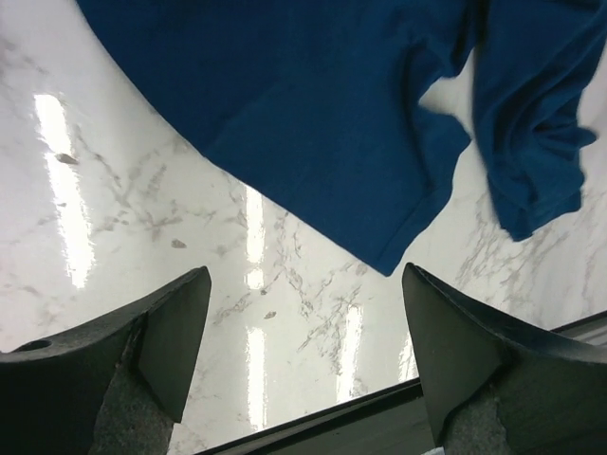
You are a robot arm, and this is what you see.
Find the depth of the spot at (x=413, y=92).
0.290 m

How far from the camera would you say the spot at (x=15, y=365) is?
0.051 m

Along the viewing direction, how far away is the spot at (x=303, y=391)?
0.375 m

what is the distance from camera to the spot at (x=266, y=273) minus the distance to the spot at (x=538, y=427)
0.239 m

camera to the spot at (x=315, y=217) distance pls
0.302 m

Say the depth of the spot at (x=295, y=316).
0.333 m

